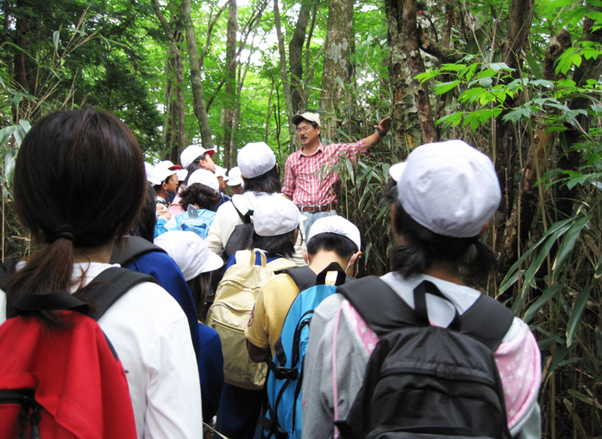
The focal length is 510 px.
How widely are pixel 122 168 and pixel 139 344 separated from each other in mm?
458

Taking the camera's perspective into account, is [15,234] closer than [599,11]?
No

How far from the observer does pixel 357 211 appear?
5086 mm

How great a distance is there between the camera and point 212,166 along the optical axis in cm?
643

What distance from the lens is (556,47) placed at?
283cm

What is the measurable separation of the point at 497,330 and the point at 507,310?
0.08m

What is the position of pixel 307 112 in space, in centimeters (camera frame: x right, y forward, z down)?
(8, 588, -124)

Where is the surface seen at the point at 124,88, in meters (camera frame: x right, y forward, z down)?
(-4.02, 11.49, -2.97)

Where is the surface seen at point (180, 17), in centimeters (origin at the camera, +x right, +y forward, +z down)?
(-287, 1207, -483)

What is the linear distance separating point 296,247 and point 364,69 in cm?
324

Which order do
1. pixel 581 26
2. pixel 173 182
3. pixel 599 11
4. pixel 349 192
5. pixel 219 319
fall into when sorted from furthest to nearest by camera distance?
pixel 173 182 → pixel 349 192 → pixel 581 26 → pixel 219 319 → pixel 599 11

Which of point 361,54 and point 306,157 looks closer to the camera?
point 306,157

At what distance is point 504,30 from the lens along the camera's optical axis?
157 inches

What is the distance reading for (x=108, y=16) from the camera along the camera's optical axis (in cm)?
945

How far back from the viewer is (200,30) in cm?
2047

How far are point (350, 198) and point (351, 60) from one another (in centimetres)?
196

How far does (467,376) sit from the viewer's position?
1143mm

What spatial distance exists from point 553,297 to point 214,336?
1.93 m

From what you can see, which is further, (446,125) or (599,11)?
(446,125)

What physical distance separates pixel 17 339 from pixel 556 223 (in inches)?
95.2

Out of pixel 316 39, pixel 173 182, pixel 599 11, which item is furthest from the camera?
pixel 316 39

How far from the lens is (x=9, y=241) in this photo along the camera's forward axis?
4.13 metres

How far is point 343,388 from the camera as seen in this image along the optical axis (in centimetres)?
132
